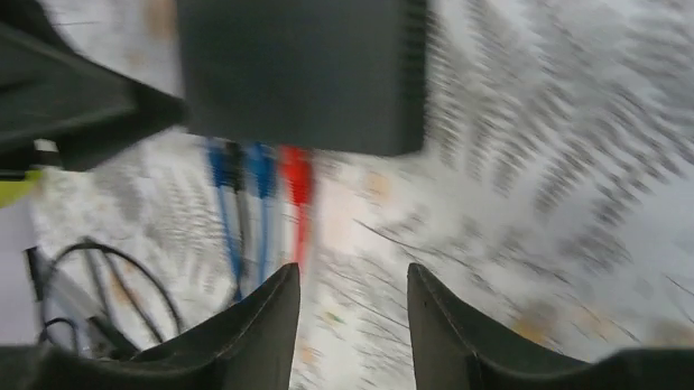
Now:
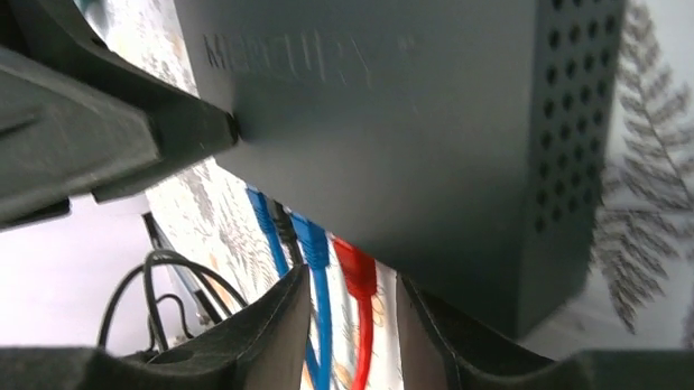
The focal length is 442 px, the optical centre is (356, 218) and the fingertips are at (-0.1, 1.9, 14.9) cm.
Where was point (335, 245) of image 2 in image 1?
[283, 168]
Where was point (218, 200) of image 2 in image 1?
[150, 193]
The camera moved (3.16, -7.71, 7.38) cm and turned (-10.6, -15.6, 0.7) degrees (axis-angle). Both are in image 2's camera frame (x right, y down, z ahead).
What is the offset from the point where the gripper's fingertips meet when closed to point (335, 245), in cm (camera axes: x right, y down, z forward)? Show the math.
Same point in image 1: (283, 168)
Lens distortion: small
Without the rotation = (283, 168) rotated by (10.6, 15.6, -0.7) degrees = (403, 83)
Parallax in y = 83 - 245 = -162 px
Pixels from centre = 83 - 218 = -135 px
Depth = (focal length * move down - pixels from centre * move ahead) / parallax = (442 * (-7.71) - (-135) * 7.38) / (-162) = (-3407.82 - (-996.3)) / (-162) = -2411.52 / (-162) = 14.9 cm
Right of the camera = (x - centre x) * depth / focal length = (335 - 356) * 14.9 / 442 = -0.7 cm
Down from the camera = (y - centre y) * depth / focal length = (245 - 218) * 14.9 / 442 = 0.9 cm
Offset = (right, down, depth) - fingertips = (-0.7, 0.9, 14.9) - (-0.1, 1.9, 14.9) = (-0.6, -1.0, 0.0) cm
If I closed now, would that point be between the fingertips? maybe
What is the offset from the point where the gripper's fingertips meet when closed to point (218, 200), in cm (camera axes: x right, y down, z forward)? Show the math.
Same point in image 1: (150, 193)
Lens distortion: small
Without the rotation = (150, 193) rotated by (10.6, 15.6, -0.7) degrees = (279, 116)
Parallax in y = 116 - 200 = -84 px
Pixels from centre = 116 - 218 = -102 px
Depth = (focal length * move down - pixels from centre * move ahead) / parallax = (442 * (-7.71) - (-102) * 7.38) / (-84) = (-3407.82 - (-752.76)) / (-84) = -2655.06 / (-84) = 31.6 cm
Right of the camera = (x - centre x) * depth / focal length = (218 - 356) * 31.6 / 442 = -9.9 cm
Down from the camera = (y - centre y) * depth / focal length = (200 - 218) * 31.6 / 442 = -1.3 cm
Offset = (right, down, depth) - fingertips = (-9.9, -1.3, 31.6) - (-0.1, 1.9, 14.9) = (-9.8, -3.2, 16.7) cm
If I closed now, would that point be between the fingertips? no
